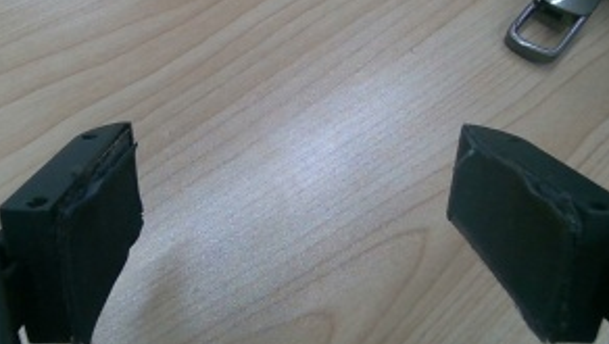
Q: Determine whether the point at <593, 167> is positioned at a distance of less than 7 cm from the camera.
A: No
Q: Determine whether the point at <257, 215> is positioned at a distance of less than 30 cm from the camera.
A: Yes
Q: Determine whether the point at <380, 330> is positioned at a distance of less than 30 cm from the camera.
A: Yes
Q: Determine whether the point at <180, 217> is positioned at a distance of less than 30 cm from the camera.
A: Yes
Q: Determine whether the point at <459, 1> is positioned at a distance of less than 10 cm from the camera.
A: No
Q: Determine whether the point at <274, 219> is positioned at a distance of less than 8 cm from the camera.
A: No
